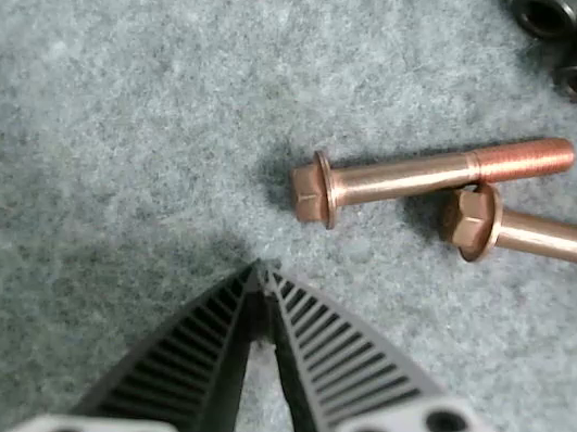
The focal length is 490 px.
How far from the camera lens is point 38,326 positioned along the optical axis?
0.458 feet

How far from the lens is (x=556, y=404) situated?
13.1cm

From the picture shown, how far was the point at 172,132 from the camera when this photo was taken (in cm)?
13.9

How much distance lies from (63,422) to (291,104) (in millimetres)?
96

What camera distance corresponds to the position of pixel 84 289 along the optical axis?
139 millimetres

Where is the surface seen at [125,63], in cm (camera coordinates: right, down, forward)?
(-4.7, -4.4, 14.0)

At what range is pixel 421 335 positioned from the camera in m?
0.13

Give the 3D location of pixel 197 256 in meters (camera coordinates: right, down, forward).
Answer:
(-0.026, 0.011, 0.138)

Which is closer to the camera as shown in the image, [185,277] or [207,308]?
[207,308]

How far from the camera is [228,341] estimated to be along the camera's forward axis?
0.10 m

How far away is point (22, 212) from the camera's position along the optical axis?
0.462 ft

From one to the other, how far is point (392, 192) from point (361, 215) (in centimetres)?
1.3

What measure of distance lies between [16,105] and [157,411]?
10.5 centimetres

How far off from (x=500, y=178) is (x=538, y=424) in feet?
0.22

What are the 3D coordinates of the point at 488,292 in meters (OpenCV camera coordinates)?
(0.054, 0.021, 0.133)

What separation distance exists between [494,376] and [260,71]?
10.5cm

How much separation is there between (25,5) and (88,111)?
37mm

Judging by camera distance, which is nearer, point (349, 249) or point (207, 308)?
point (207, 308)

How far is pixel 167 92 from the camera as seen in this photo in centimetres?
14.0

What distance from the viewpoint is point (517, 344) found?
13.2 centimetres
